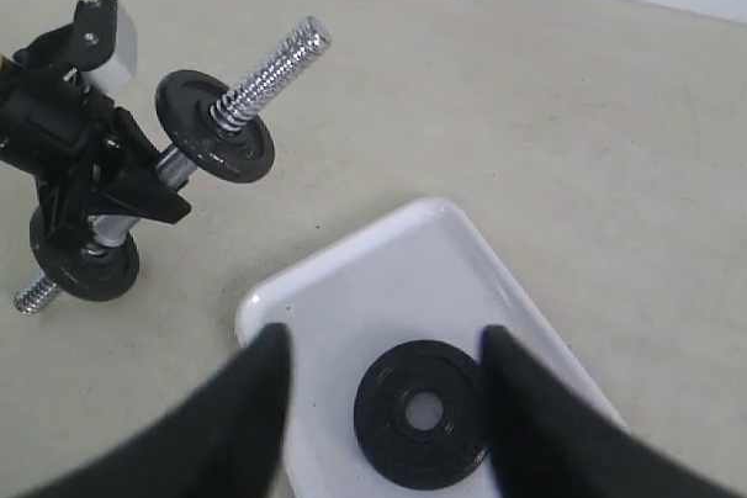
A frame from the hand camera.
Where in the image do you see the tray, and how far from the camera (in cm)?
(371, 280), 47.3 cm
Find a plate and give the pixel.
(420, 412)
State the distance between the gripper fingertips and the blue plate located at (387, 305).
not in this picture
